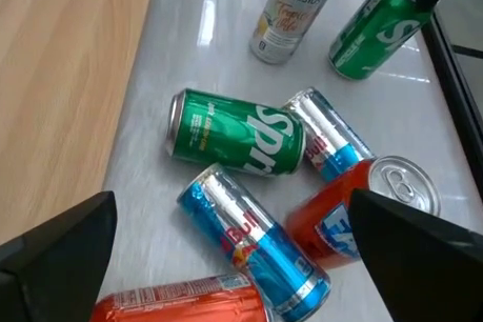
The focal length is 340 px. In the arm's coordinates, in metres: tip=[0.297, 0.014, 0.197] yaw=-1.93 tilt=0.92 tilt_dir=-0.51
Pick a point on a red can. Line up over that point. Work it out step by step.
Red can: at (208, 310)
Spot straight below the gripper: (173, 291)
Gap right in the image ≈ 0.023 m
Gap up in the image ≈ -0.012 m
Image right, in the arm's axes = (cos(yaw), sin(yaw)) = (cos(-1.93), sin(-1.93)) = (-0.352, -0.936)
Image up, in the arm's axes = (-sin(yaw), cos(yaw)) = (0.936, -0.352)
Move = gap right × image right + gap up × image up = 0.023 × (-0.352, -0.936) + (-0.012) × (0.936, -0.352) = (-0.019, -0.017) m
Target = tip + move = (0.297, 0.014) + (-0.019, -0.017) = (0.278, -0.003) m
Length of the move = √((-0.019)² + (-0.017)²) = 0.025 m
Lined up already (within 0.02 m)? 0.025 ≥ 0.02, so no
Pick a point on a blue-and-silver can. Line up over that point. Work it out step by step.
Blue-and-silver can: at (229, 217)
Spot straight below the gripper: (173, 291)
Gap right in the image ≈ 0.042 m
Gap up in the image ≈ 0.057 m
Image right, in the arm's axes = (cos(yaw), sin(yaw)) = (cos(-1.93), sin(-1.93)) = (-0.352, -0.936)
Image up, in the arm's axes = (-sin(yaw), cos(yaw)) = (0.936, -0.352)
Move = gap right × image right + gap up × image up = 0.042 × (-0.352, -0.936) + 0.057 × (0.936, -0.352) = (0.039, -0.059) m
Target = tip + move = (0.297, 0.014) + (0.039, -0.059) = (0.336, -0.045) m
Length of the move = √(0.039² + (-0.059)²) = 0.071 m
Lined up already (within 0.02 m)? 0.071 ≥ 0.02, so no
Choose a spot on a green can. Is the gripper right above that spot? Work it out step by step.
Green can: at (239, 134)
Spot straight below the gripper: (173, 291)
Gap right in the image ≈ 0.048 m
Gap up in the image ≈ 0.126 m
Image right, in the arm's axes = (cos(yaw), sin(yaw)) = (cos(-1.93), sin(-1.93)) = (-0.352, -0.936)
Image up, in the arm's axes = (-sin(yaw), cos(yaw)) = (0.936, -0.352)
Move = gap right × image right + gap up × image up = 0.048 × (-0.352, -0.936) + 0.126 × (0.936, -0.352) = (0.101, -0.089) m
Target = tip + move = (0.297, 0.014) + (0.101, -0.089) = (0.398, -0.075) m
Length of the move = √(0.101² + (-0.089)²) = 0.135 m
Lined up (within 0.02 m)? 0.135 ≥ 0.02, so no
